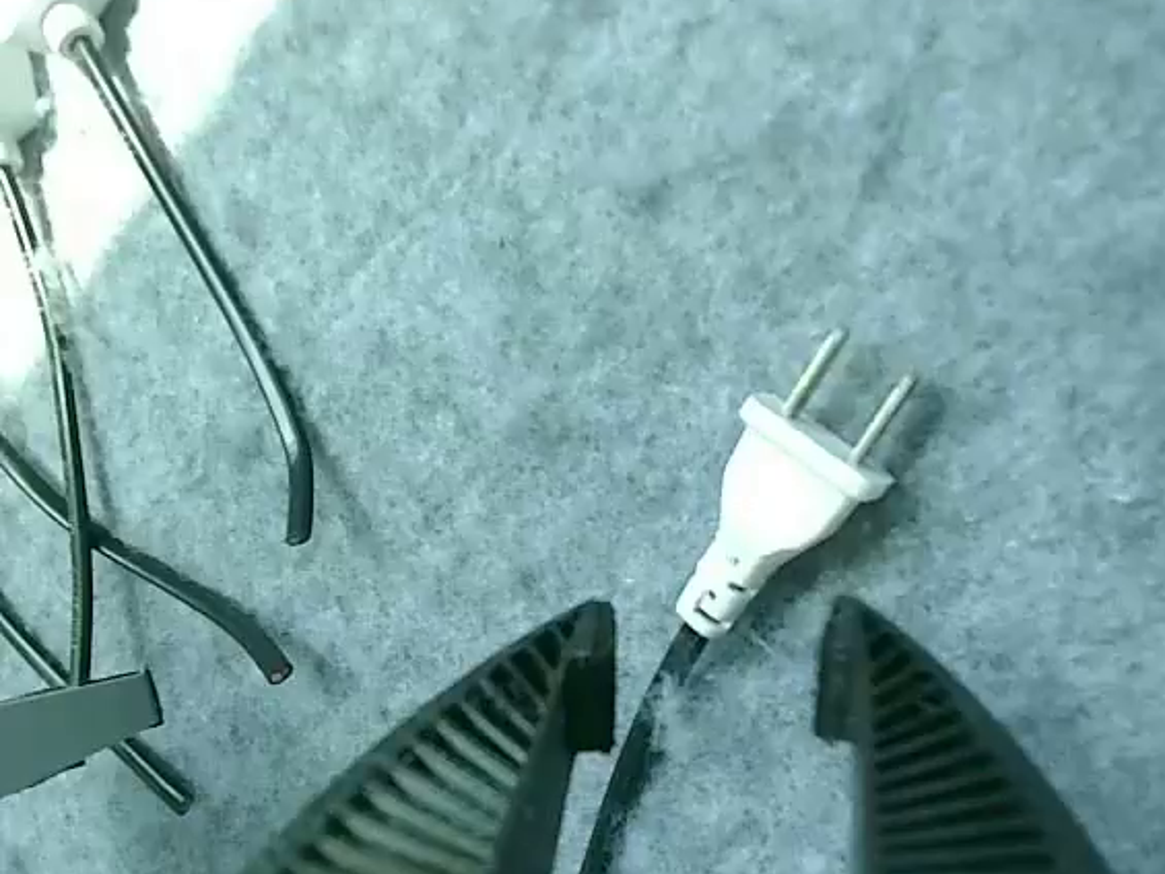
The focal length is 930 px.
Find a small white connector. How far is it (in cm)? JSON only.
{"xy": [794, 479], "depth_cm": 13.8}
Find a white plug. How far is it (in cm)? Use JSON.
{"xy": [52, 9], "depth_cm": 20.2}
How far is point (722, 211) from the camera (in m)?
0.150
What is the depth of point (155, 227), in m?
0.212
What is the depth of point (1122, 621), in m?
0.131
